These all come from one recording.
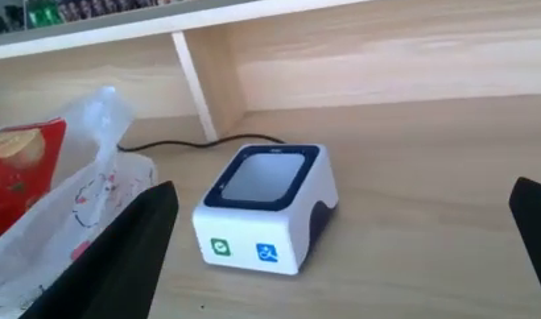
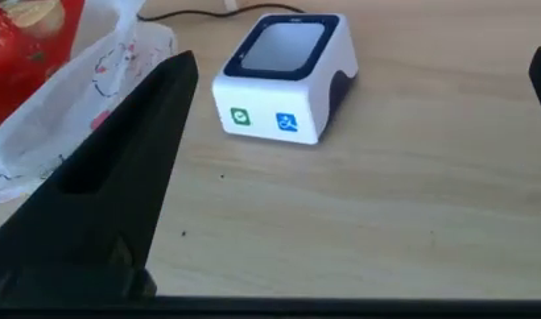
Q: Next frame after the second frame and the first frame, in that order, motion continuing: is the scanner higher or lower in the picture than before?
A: lower
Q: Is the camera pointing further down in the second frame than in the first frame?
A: yes
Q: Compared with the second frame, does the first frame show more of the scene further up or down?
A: up
